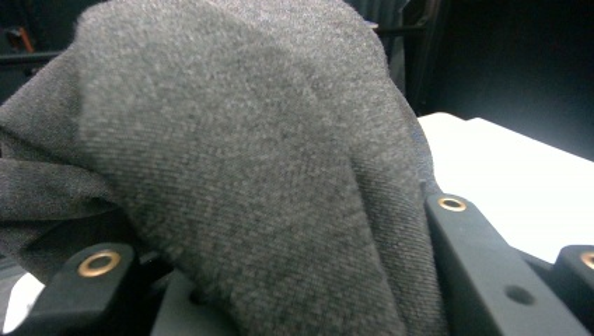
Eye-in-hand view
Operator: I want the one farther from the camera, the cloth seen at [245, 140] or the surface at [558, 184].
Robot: The surface at [558, 184] is farther.
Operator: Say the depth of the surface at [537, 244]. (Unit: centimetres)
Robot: It's roughly 41.3 centimetres from the lens.
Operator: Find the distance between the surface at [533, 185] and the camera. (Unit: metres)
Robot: Its depth is about 0.530 metres.
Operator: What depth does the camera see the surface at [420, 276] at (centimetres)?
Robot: I'd estimate 6.4 centimetres.
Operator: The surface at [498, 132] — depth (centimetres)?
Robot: 71.6 centimetres or so.
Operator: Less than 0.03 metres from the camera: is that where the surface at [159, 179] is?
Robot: no
